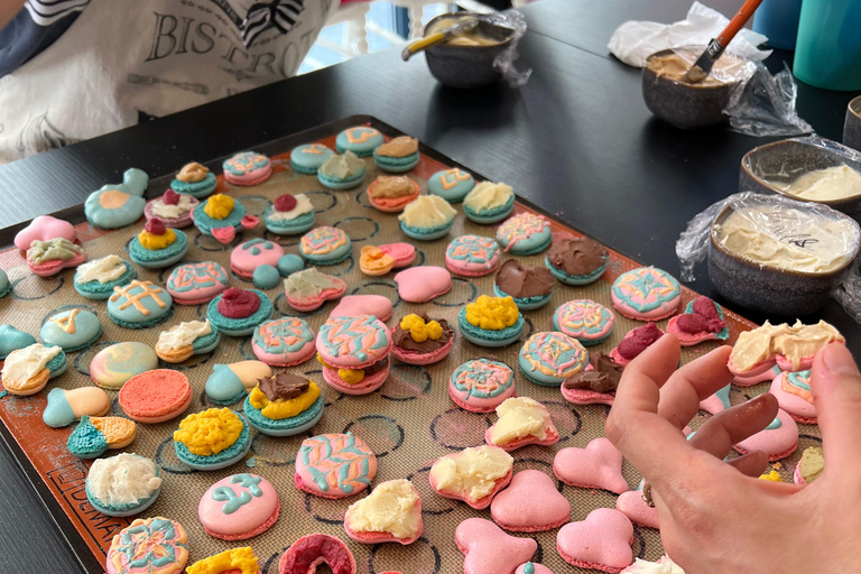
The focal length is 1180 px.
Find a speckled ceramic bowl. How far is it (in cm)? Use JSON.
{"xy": [771, 279], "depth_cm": 77.8}
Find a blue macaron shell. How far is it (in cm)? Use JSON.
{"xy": [284, 423], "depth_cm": 74.8}
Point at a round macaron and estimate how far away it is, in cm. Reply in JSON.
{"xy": [239, 507], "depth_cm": 69.3}
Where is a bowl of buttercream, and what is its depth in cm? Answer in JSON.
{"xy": [780, 255], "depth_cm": 79.5}
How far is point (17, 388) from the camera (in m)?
0.77
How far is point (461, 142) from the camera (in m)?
1.03
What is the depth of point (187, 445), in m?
0.73
